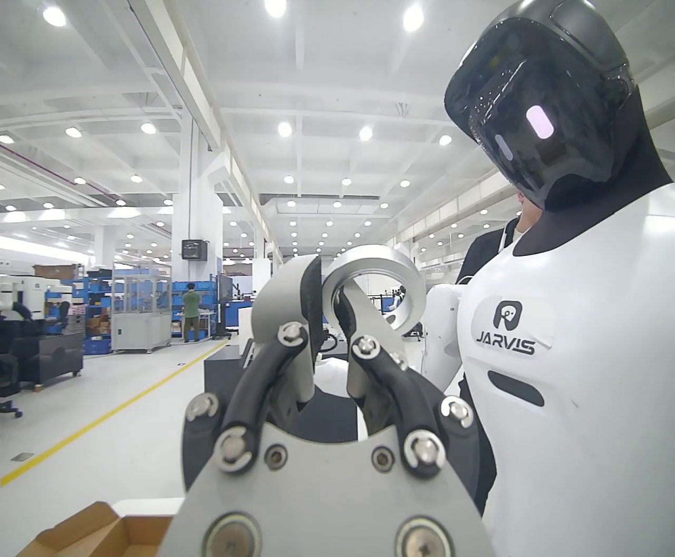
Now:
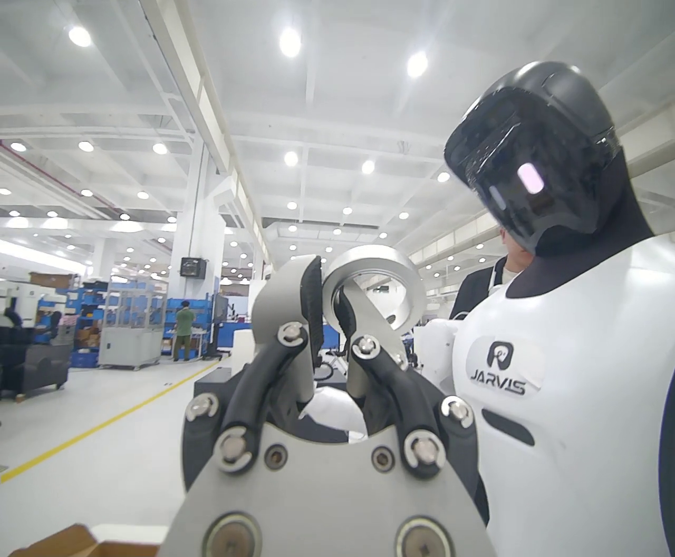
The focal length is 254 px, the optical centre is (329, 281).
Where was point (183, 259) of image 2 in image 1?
[184, 242]
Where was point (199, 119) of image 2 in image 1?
[185, 93]
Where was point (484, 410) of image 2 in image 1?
[490, 372]
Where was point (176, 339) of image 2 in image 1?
[185, 321]
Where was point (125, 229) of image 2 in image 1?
[123, 215]
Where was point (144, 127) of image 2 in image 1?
[130, 107]
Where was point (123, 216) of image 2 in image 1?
[119, 202]
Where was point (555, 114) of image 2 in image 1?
[565, 47]
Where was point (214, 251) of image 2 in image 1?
[213, 232]
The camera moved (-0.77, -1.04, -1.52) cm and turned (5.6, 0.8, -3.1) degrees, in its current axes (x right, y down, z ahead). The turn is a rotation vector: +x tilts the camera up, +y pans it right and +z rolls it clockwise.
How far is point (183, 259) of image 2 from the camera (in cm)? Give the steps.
In image 1: (184, 242)
Lens distortion: small
With the camera's turn undone = (184, 242) rotated by (-5.6, -0.8, 3.1) degrees = (183, 259)
Parallax in x = 183 - 183 = 0 px, too small to triangulate
Estimated depth ≈ 588.8 cm
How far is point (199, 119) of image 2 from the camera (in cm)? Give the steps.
In image 1: (185, 93)
Lens distortion: too large to triangulate
Estimated depth ≈ 410.3 cm
